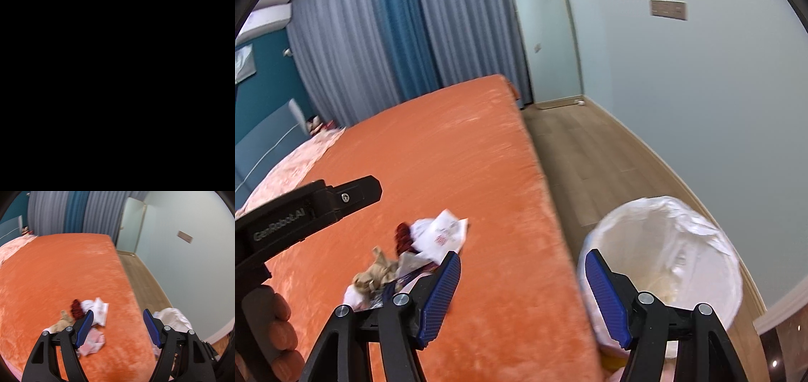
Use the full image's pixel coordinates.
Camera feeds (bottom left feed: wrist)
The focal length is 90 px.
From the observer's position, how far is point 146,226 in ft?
5.102

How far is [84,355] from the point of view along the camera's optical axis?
0.656 ft

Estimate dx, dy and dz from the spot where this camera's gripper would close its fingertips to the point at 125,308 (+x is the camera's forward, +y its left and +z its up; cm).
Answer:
(26.1, -3.1, -6.2)

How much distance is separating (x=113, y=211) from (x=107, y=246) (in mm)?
1234

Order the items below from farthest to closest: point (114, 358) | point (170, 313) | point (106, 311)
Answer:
point (170, 313)
point (106, 311)
point (114, 358)

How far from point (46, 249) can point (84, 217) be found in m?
1.241

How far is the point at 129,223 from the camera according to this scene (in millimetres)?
1681

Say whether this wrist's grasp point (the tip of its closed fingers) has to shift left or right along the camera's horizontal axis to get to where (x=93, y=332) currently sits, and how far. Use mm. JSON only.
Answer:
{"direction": "left", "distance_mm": 77}

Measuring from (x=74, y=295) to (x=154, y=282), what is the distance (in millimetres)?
1339

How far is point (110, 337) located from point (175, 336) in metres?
0.272

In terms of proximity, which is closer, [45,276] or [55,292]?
[55,292]

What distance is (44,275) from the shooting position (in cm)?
41.9

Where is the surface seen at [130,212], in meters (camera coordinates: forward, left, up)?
(1.491, -0.280, 1.659)

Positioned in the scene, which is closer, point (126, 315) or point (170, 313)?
point (126, 315)

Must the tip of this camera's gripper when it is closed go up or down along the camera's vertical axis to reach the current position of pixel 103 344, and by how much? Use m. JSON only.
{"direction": "down", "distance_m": 0.147}

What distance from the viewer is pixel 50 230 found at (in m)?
1.292

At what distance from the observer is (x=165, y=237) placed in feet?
3.688

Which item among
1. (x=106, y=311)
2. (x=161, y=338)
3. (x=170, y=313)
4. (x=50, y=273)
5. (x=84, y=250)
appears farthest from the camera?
(x=84, y=250)

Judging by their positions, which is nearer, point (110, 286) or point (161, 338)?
point (161, 338)

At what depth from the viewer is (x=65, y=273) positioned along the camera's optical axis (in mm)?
468

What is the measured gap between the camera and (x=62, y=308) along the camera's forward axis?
0.319m

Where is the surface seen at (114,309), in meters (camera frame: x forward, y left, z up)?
(0.378, 0.013, -0.096)

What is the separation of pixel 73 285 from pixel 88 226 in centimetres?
170.8

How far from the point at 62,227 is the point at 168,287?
7.561 ft

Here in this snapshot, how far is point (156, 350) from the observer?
284 millimetres

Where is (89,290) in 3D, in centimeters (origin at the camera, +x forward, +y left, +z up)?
(42.1, 13.7, -2.1)

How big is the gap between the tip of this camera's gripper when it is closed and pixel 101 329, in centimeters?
21.5
